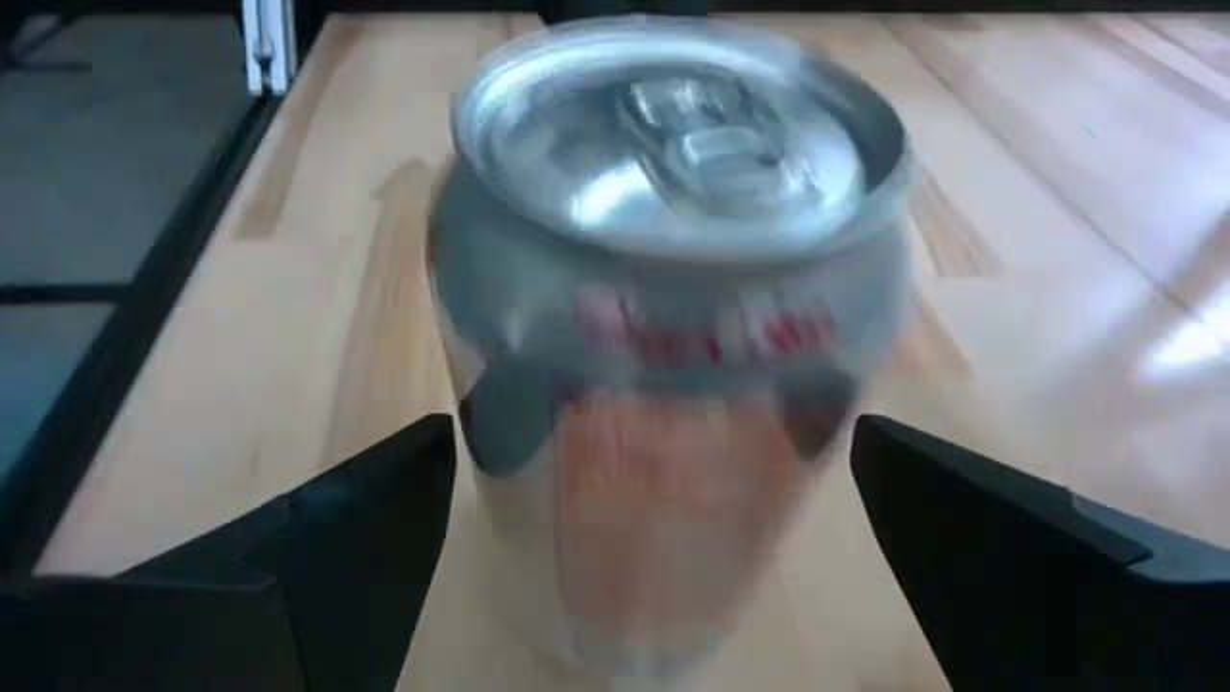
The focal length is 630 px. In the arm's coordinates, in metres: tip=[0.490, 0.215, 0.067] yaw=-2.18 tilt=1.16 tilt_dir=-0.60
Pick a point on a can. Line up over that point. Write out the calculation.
Can: pixel (662, 289)
Going straight down, the gripper lands at: (669, 446)
Gap right in the picture ≈ -0.004 m
Gap up in the picture ≈ -0.011 m (measured in the arm's xy plane; from this camera angle, the point appears above the landing spot)
Picture right, in the arm's axes = (cos(yaw), sin(yaw)) = (cos(-2.18), sin(-2.18)) = (-0.572, -0.820)
Picture up, in the arm's axes = (-sin(yaw), cos(yaw)) = (0.820, -0.572)
Move = gap right · picture right + gap up · picture up = -0.004 · (-0.572, -0.820) + (-0.011) · (0.820, -0.572) = (-0.007, 0.010) m
New position = tip + move = (0.490, 0.215) + (-0.007, 0.010) = (0.483, 0.225) m
Length of the move = √((-0.007)² + 0.010²) = 0.012 m
Lined up before moving (within 0.02 m)? 0.012 < 0.02, so yes
